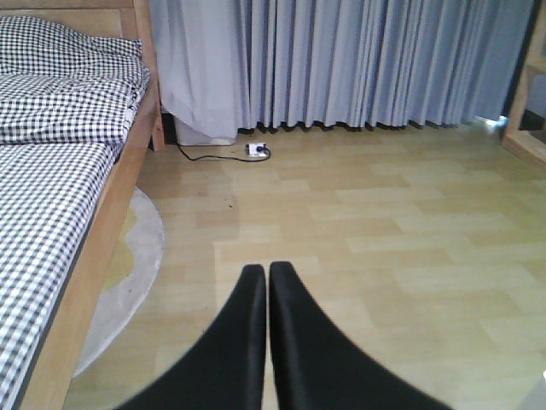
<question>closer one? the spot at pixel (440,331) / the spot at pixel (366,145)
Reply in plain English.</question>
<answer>The spot at pixel (440,331), I think.</answer>
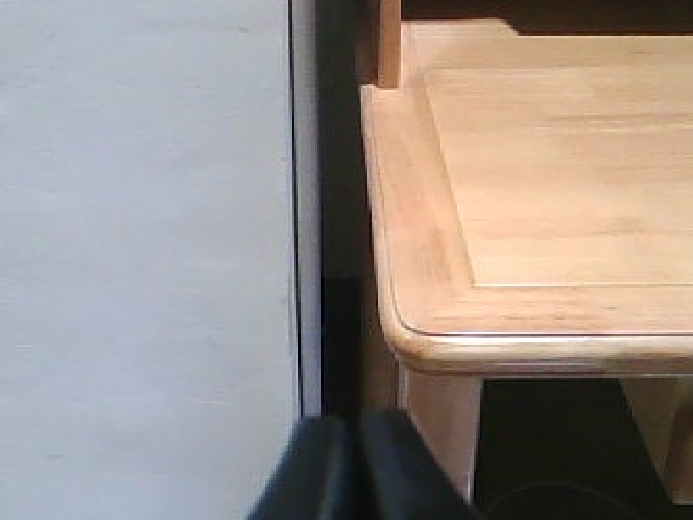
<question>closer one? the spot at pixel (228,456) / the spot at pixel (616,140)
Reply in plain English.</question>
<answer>The spot at pixel (616,140), I think.</answer>
